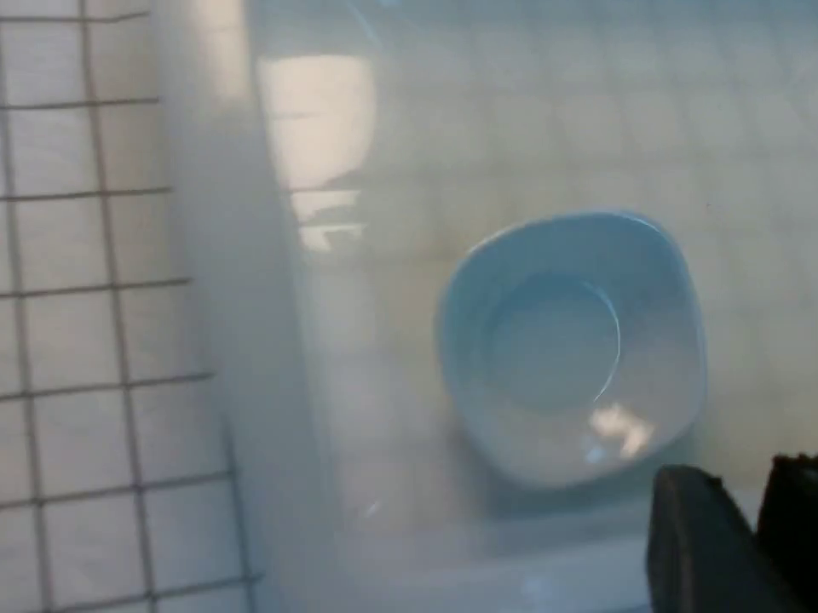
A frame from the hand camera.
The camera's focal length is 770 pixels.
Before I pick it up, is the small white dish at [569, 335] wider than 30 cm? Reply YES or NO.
NO
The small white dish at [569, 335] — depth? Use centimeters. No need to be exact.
37
